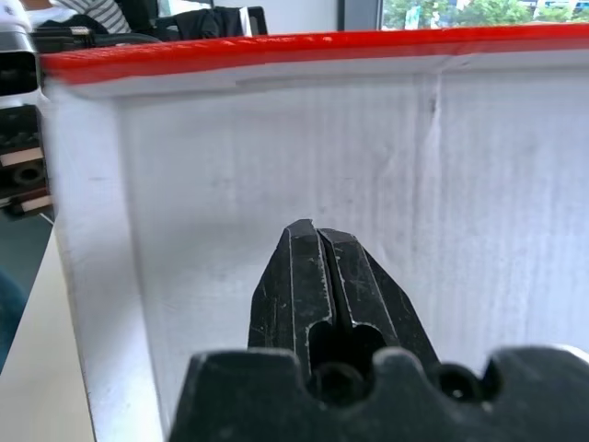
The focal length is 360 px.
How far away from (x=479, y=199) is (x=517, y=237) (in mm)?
30

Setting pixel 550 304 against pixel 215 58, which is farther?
pixel 550 304

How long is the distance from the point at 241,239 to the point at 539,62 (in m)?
0.132

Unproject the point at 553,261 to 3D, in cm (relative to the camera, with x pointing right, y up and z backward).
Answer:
(12.4, -1.9, -16.9)

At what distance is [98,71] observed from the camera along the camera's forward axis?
0.111 meters

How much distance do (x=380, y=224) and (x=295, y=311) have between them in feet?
0.327

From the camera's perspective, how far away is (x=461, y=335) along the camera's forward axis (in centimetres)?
16.9

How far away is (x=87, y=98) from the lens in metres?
0.119

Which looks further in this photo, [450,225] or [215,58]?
[450,225]

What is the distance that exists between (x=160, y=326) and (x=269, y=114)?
9.7 cm

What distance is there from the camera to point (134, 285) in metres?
0.145

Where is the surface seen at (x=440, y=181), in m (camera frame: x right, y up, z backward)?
(0.061, 0.016, -0.148)

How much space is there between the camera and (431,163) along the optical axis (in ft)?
0.476

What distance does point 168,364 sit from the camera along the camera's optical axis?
153 millimetres

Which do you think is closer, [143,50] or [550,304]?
[143,50]

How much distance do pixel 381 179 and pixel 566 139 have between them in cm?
8.1

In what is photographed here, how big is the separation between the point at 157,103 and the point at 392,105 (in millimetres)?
86

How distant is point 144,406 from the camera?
150mm

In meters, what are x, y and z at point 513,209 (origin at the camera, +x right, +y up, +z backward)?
(0.099, 0.005, -0.159)

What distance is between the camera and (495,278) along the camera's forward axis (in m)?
0.166

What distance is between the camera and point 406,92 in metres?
0.137
